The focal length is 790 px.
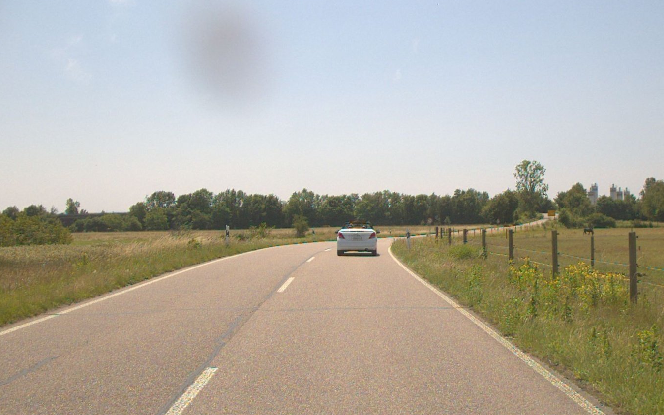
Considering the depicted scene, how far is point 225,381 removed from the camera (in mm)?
7340

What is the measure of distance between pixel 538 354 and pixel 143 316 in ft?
20.9

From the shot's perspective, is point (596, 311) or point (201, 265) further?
point (201, 265)

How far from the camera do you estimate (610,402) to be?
652cm

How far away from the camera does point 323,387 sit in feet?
23.6

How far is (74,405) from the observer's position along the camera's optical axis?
21.1ft

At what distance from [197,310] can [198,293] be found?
2.93m

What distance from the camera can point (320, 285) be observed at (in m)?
17.5

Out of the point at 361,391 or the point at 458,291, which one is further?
the point at 458,291

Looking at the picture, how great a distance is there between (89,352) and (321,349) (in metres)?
2.63

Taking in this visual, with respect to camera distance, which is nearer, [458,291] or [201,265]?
[458,291]

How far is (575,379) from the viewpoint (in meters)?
7.37

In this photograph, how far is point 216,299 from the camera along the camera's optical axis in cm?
1473

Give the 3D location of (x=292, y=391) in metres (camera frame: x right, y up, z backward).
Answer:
(-0.34, -1.54, -7.01)

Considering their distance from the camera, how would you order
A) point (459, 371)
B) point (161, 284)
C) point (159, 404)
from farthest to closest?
point (161, 284) > point (459, 371) > point (159, 404)

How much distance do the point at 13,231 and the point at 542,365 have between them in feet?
215

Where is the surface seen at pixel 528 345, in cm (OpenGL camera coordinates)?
(228, -154, -914)

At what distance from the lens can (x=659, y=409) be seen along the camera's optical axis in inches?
237

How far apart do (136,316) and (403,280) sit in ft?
28.8

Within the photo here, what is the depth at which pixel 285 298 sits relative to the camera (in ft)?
48.9

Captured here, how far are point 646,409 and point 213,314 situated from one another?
782 cm

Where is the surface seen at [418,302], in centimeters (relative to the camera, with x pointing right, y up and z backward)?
(157, -163, -1427)

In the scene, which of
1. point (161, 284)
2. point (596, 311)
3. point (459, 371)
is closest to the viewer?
point (459, 371)
